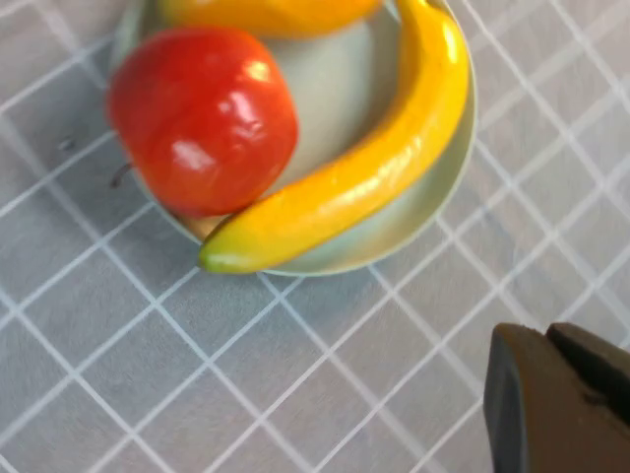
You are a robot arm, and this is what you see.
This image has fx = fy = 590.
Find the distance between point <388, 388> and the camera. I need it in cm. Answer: 30.7 cm
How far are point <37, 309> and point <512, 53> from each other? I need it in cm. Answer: 28.3 cm
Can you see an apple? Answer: yes
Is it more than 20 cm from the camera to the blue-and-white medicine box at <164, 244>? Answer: I can't answer that: there isn't a blue-and-white medicine box in the photo.
